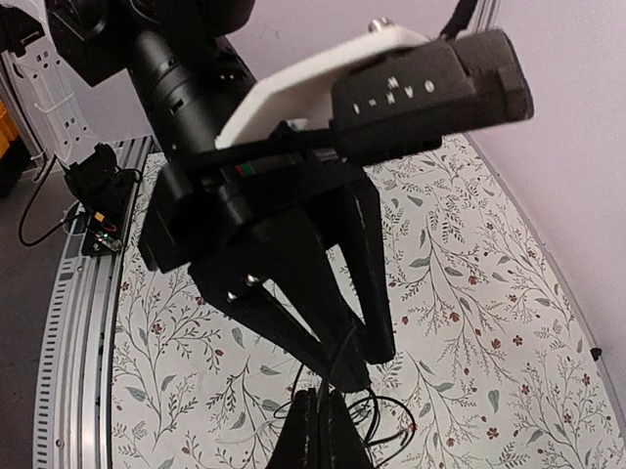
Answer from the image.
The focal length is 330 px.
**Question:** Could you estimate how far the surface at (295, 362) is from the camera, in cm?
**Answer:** 38.8 cm

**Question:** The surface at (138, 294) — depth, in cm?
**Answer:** 43.4 cm

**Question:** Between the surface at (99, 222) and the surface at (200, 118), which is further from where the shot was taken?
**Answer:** the surface at (99, 222)

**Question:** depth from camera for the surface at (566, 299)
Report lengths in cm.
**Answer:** 44.2 cm

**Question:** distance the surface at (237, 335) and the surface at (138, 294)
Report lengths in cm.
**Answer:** 16.4 cm

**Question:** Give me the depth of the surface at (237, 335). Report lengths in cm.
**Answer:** 40.8 cm

